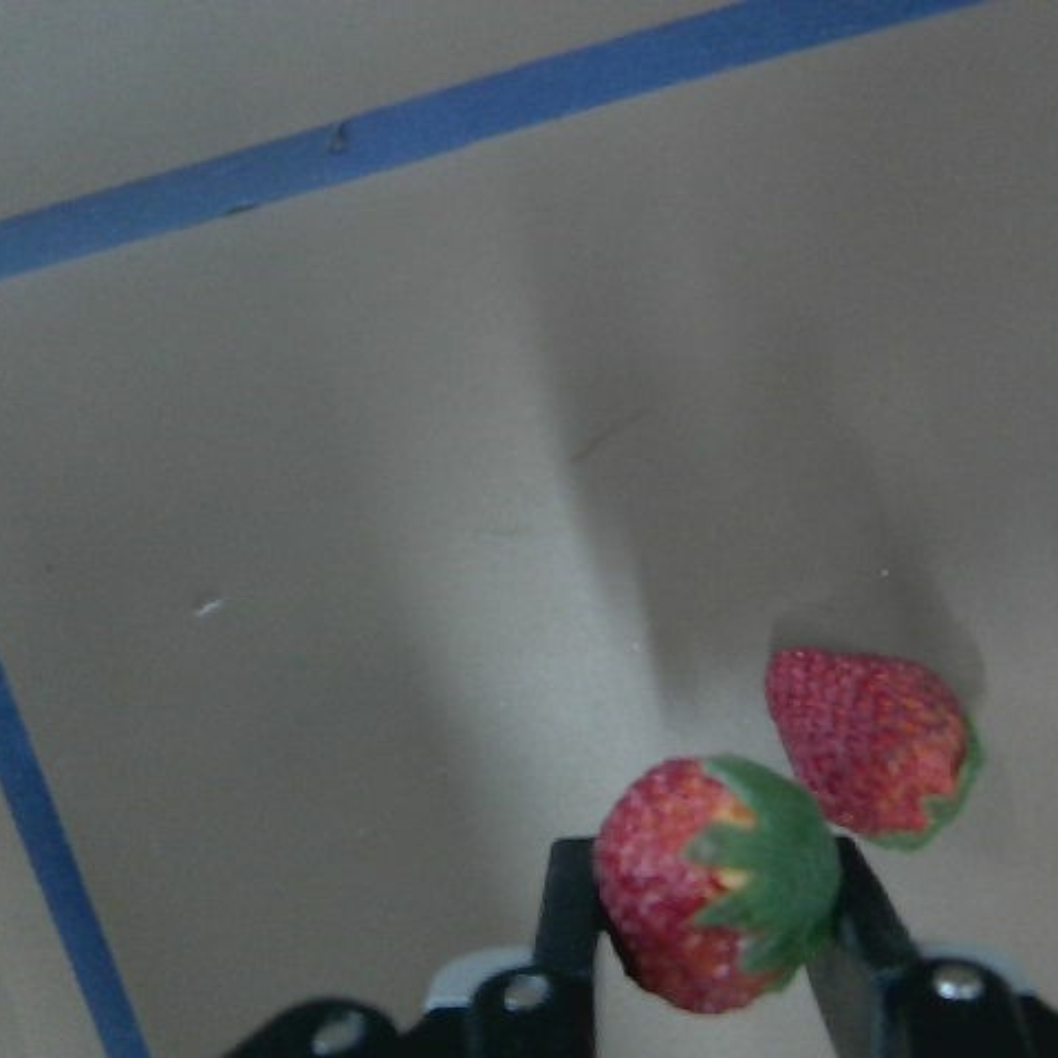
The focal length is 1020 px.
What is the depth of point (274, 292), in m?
0.182
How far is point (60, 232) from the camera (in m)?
0.183
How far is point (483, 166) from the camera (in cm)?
17.6
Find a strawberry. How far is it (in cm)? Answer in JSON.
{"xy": [715, 849], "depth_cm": 13.6}
